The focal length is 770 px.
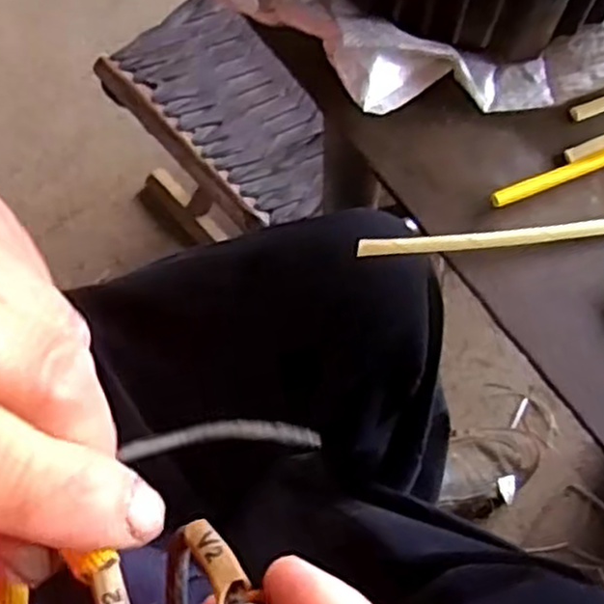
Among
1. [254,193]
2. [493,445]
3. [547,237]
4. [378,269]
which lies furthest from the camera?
[493,445]

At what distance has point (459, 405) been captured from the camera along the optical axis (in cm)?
97.1

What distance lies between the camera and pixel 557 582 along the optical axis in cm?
49.4

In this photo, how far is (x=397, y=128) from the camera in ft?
1.128

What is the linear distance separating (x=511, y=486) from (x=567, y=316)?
0.614 m

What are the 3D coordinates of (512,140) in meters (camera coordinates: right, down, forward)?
(0.095, -0.073, 0.344)

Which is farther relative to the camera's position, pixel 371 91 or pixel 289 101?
pixel 289 101

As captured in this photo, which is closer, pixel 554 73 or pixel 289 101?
pixel 554 73

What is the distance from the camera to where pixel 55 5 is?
3.794ft

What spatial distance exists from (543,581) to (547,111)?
0.311 metres

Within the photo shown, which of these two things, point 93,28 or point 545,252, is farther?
point 93,28

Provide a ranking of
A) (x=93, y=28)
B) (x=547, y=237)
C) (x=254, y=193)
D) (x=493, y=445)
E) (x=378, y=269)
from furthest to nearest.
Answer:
(x=93, y=28), (x=493, y=445), (x=254, y=193), (x=378, y=269), (x=547, y=237)

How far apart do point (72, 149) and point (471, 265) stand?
0.903 metres

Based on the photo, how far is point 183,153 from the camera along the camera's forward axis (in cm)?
74.6

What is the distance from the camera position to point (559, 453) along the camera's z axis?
0.942 meters

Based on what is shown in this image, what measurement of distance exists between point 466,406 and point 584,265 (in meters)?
0.662

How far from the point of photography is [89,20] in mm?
1137

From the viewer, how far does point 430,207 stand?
0.339m

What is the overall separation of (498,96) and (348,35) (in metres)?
0.077

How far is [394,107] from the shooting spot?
333 millimetres

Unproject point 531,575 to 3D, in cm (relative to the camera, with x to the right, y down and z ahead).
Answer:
(15.1, 18.0, 51.0)

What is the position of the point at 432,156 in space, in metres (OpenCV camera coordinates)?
(0.059, -0.065, 0.342)

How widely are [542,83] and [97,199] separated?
2.625ft
